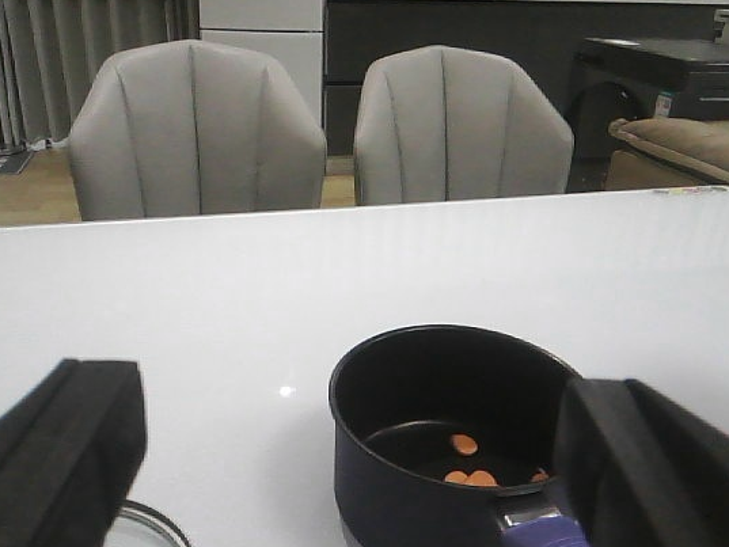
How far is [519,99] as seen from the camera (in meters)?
1.41

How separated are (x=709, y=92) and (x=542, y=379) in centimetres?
180.0

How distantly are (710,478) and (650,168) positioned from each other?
6.133ft

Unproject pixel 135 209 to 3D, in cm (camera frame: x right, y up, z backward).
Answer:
(-44.9, 12.5, -129.7)

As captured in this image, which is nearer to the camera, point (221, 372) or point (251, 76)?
point (221, 372)

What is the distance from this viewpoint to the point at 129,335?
632mm

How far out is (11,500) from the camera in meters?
0.07

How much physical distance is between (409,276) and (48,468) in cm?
69.9

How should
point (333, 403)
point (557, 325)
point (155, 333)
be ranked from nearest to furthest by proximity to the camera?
point (333, 403)
point (155, 333)
point (557, 325)

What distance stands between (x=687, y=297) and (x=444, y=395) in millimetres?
386

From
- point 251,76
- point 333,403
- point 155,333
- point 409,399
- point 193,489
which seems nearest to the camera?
point 333,403

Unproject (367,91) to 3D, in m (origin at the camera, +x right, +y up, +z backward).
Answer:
(0.005, 0.372, -1.353)

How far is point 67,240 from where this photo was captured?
2.686 feet

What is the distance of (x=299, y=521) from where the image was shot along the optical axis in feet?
1.43

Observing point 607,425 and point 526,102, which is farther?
point 526,102

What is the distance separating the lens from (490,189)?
4.804ft

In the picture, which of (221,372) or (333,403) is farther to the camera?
(221,372)

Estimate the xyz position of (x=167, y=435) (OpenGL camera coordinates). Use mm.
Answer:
(-148, -122, -505)

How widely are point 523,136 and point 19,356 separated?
43.45 inches

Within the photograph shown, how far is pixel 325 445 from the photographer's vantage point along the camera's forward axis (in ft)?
1.63

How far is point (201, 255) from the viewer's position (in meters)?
0.80

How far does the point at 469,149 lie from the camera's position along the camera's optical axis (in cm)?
144.5

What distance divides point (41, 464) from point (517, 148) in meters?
1.42
